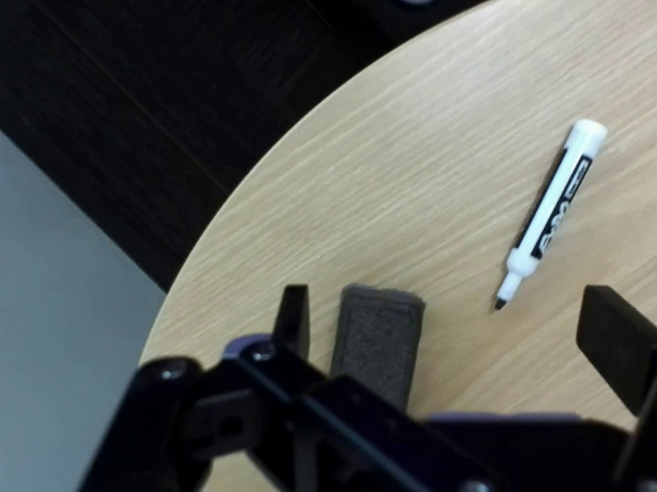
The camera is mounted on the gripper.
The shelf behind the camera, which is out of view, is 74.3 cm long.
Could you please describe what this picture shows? A robot gripper is positioned over a round, light wood-grain table holding a white and black marker and a dark grey block-like object that looks like an eraser.
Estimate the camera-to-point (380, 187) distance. 30.7cm
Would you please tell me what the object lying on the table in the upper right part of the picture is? It is a marker pen.
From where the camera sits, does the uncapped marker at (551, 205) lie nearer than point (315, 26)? yes
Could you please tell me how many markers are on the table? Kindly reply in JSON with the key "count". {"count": 1}
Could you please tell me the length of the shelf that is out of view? 74.3 cm
